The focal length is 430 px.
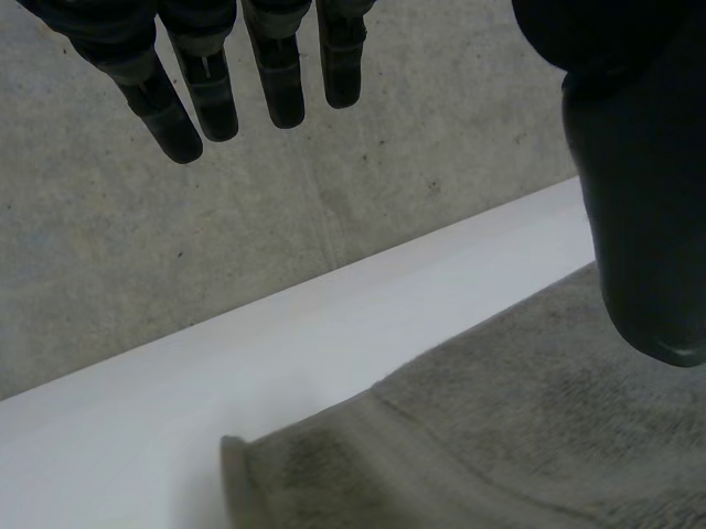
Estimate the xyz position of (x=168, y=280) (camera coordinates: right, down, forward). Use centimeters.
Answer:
(-25.6, 1.7, 59.5)

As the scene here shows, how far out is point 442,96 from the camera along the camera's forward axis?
0.726 metres

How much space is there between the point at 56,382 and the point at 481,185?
71.4 centimetres

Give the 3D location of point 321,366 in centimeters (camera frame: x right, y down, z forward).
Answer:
(-2.8, 8.4, 37.0)

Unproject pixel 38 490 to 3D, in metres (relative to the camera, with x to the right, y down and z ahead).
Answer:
(-0.221, 0.156, 0.300)

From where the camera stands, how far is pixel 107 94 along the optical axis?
53.8 cm

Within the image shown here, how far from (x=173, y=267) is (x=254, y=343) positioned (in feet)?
0.683

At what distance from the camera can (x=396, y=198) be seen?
28.24 inches

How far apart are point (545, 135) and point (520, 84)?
110 millimetres

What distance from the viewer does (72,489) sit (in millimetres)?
292

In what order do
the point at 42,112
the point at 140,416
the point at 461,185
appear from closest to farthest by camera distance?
the point at 140,416 < the point at 42,112 < the point at 461,185

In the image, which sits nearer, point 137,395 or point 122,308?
point 137,395

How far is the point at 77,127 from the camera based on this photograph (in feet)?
1.741

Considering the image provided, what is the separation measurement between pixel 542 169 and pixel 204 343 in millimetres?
688

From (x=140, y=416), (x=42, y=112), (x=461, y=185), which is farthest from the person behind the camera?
(x=461, y=185)

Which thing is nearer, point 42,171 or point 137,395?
point 137,395

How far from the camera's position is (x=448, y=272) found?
51.6cm

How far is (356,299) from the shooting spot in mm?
513

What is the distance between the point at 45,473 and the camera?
1.057 feet

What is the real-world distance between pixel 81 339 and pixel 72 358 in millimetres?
27

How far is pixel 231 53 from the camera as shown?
0.588m

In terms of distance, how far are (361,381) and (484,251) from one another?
0.980 ft

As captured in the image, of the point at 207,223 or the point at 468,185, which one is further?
the point at 468,185
